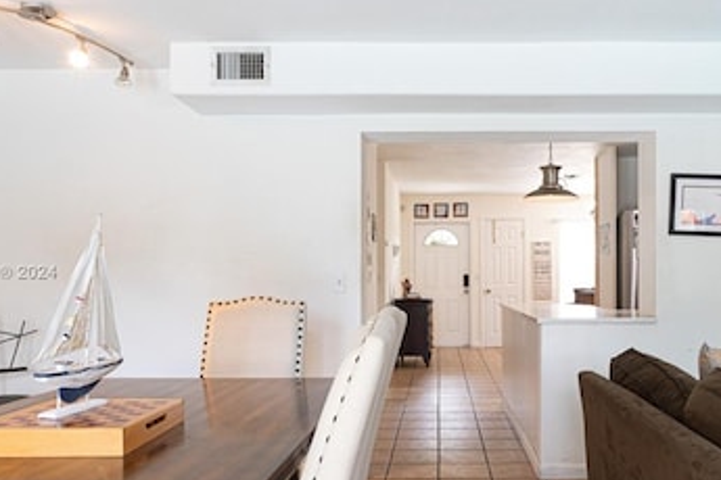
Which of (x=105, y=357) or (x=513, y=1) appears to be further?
(x=513, y=1)

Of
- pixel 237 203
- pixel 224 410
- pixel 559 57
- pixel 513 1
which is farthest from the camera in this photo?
pixel 237 203

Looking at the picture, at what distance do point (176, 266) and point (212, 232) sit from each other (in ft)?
0.93

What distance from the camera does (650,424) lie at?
158 cm

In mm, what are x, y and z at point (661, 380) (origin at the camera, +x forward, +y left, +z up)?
(1930, -998, -468)

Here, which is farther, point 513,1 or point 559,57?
point 559,57

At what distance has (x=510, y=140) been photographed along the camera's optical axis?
12.4 ft

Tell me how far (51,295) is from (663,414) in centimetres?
349

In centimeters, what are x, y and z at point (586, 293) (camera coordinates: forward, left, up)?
(810, -306, -72)

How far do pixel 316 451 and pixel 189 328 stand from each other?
2949mm

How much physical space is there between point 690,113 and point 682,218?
599 mm

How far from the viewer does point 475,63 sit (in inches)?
126

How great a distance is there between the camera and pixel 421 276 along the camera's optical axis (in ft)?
30.3

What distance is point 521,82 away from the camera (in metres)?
3.17

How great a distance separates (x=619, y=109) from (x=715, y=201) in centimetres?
78

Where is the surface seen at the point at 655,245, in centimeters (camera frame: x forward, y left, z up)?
(342, -171, -3)

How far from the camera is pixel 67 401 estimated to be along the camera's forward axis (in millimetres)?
1756

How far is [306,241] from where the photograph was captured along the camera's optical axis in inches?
148

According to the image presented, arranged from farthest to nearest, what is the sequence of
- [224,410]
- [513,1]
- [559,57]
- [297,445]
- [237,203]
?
[237,203]
[559,57]
[513,1]
[224,410]
[297,445]

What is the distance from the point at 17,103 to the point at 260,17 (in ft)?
5.88

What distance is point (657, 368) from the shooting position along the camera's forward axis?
6.64 ft

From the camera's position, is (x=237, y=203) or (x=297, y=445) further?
(x=237, y=203)

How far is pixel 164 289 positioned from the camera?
3.86 m
